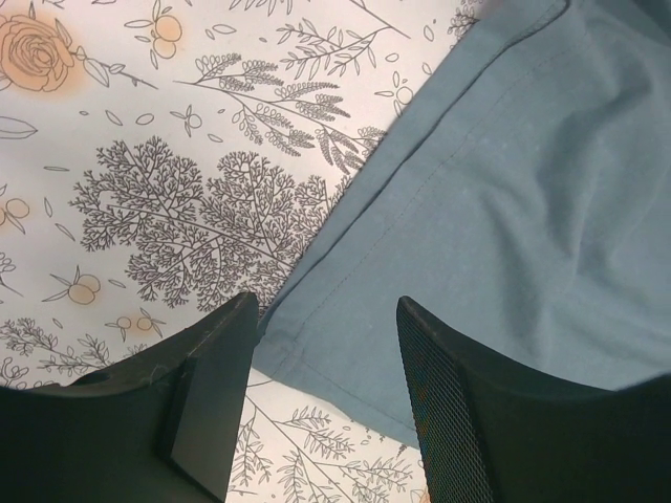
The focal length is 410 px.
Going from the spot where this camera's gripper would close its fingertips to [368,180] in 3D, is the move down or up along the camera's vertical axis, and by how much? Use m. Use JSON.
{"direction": "up", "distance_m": 0.054}

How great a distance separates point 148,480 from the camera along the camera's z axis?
69 millimetres

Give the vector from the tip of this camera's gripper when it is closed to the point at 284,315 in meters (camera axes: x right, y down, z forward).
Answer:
(-0.020, 0.013, 0.060)

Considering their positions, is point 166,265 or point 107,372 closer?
point 107,372

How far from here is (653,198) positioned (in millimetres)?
244

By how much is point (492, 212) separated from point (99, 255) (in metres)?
0.196

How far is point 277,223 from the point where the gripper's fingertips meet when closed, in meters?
0.062

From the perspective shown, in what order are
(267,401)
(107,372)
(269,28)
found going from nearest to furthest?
1. (107,372)
2. (269,28)
3. (267,401)

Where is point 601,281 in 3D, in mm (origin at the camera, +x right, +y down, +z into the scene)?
(170, 16, 252)

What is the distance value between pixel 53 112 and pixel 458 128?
18.0cm

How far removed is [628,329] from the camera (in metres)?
0.268

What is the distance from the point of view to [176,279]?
0.193 m

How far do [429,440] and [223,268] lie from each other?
0.128m

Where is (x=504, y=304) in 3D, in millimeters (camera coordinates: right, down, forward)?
(104, 29, 240)

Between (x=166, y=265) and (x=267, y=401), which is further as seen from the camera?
(x=267, y=401)

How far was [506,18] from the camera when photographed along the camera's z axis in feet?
0.639

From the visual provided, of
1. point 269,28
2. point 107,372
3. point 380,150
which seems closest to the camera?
point 107,372

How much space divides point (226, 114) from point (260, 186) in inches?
1.34

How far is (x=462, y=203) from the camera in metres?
0.216

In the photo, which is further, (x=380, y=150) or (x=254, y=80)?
(x=380, y=150)

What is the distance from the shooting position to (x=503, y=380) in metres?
0.074

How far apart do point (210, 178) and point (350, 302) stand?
0.093 meters

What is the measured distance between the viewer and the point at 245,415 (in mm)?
221

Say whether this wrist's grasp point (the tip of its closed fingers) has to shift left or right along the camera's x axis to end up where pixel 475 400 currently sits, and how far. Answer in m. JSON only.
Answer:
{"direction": "right", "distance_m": 0.026}

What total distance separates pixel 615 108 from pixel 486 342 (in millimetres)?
148

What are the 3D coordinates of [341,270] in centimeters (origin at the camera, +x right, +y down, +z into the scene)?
(0.7, 0.8, 21.0)

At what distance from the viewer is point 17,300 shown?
179 mm
